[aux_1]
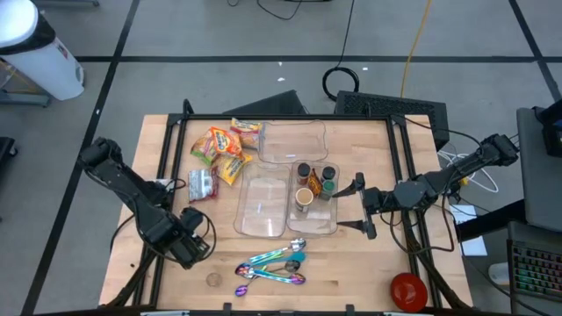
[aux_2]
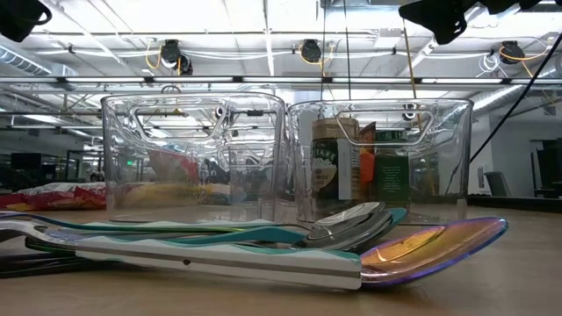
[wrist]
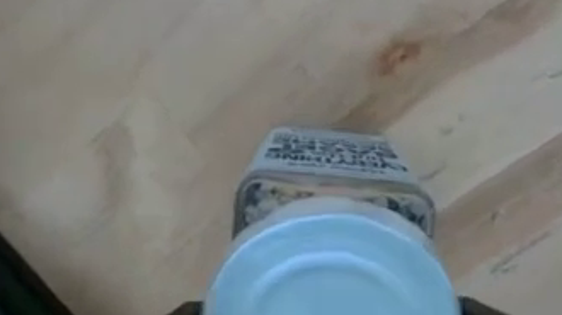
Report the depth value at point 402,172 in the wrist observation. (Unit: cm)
13.8
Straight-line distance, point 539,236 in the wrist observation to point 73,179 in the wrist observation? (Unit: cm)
17.4
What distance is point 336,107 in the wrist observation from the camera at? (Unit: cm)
19.6
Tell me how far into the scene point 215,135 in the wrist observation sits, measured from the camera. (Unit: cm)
20.0
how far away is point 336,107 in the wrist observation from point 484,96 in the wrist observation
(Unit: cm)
5.1
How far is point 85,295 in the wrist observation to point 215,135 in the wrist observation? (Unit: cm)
8.6
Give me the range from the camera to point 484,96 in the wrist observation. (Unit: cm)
19.3
